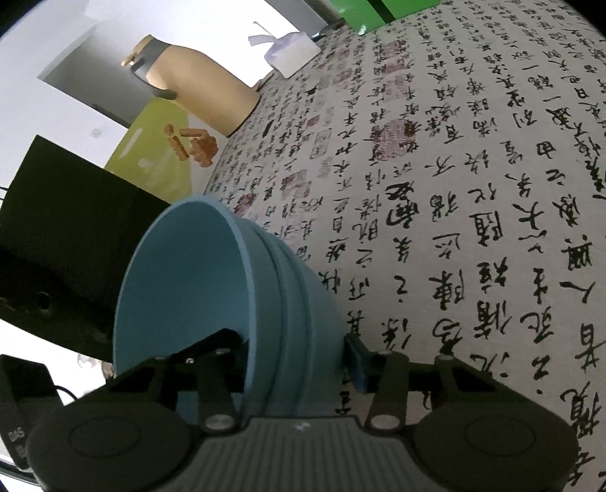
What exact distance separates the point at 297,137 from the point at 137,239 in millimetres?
277

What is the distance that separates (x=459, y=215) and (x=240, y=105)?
1.803 ft

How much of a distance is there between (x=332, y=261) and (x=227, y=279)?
0.087 metres

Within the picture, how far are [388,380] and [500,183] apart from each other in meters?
0.158

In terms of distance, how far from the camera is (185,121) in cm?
48.9

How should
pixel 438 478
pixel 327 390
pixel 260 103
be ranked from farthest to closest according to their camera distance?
pixel 260 103 > pixel 327 390 > pixel 438 478

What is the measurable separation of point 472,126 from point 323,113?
216 millimetres

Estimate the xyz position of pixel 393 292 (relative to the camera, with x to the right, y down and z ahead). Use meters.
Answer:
(0.059, 0.013, 0.180)

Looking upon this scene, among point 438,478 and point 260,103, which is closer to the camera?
point 438,478

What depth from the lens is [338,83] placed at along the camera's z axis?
0.345m

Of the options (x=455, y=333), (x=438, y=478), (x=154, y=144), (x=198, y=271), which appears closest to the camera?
(x=438, y=478)

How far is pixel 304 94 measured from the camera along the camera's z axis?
1.336ft

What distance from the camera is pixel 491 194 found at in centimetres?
15.2

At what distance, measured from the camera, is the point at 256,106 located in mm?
553

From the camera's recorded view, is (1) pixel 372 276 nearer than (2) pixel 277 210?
Yes

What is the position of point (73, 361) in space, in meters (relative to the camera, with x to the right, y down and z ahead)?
(-1.981, 0.759, 1.725)

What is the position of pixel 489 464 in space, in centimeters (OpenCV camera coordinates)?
(3.7, 3.8, 3.7)

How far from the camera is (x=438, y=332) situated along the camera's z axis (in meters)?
0.149

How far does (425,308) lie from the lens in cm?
16.1

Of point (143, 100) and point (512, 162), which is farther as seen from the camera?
point (143, 100)

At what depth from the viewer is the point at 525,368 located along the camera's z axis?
0.106 meters

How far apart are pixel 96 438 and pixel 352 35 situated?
0.647 meters

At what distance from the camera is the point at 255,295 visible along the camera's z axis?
0.089 meters
